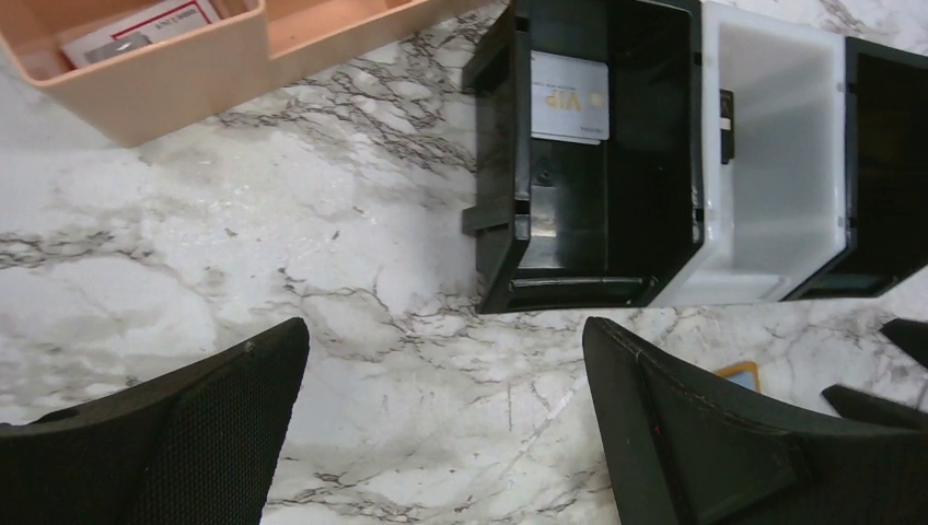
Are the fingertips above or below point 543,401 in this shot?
Above
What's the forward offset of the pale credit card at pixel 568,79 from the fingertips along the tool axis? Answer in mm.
220mm
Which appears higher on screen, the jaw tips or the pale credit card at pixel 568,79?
The pale credit card at pixel 568,79
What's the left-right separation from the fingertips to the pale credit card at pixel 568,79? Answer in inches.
Right by 3.0in
